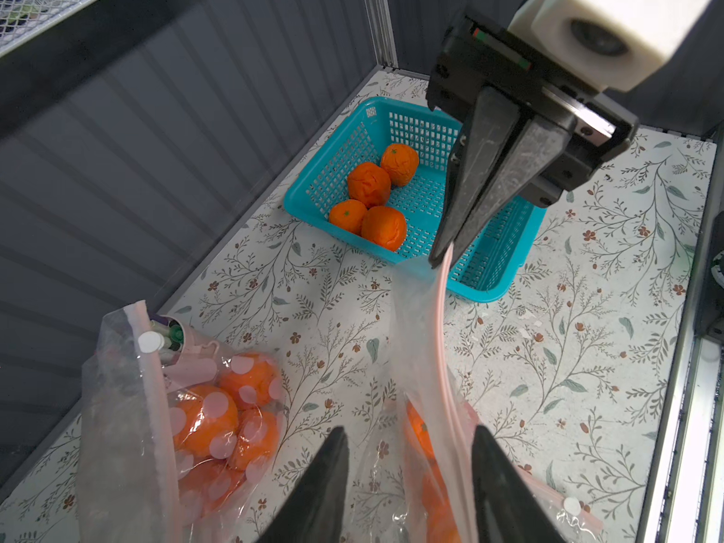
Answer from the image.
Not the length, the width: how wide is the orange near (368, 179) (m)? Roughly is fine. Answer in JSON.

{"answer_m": 0.07}

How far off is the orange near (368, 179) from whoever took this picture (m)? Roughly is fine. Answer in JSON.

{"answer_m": 0.52}

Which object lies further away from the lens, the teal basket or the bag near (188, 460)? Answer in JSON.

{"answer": "teal basket"}

